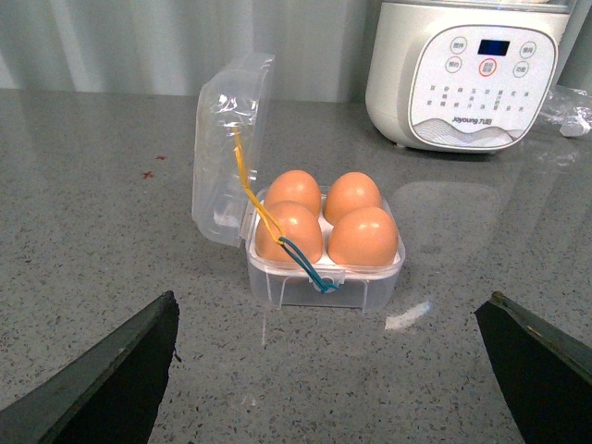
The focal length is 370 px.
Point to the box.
(325, 272)
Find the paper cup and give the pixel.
No paper cup in view
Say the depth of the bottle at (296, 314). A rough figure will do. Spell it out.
Bottle not visible
